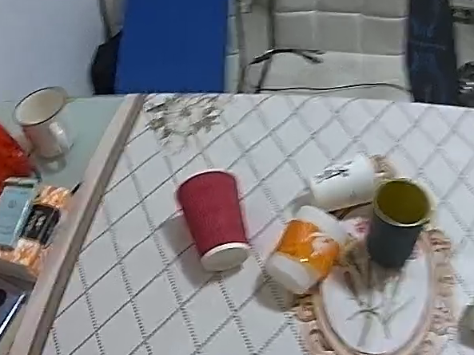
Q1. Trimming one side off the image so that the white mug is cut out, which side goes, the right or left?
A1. left

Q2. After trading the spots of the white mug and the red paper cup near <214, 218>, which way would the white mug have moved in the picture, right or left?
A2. right

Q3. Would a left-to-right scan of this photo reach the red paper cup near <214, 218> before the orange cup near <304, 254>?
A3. yes

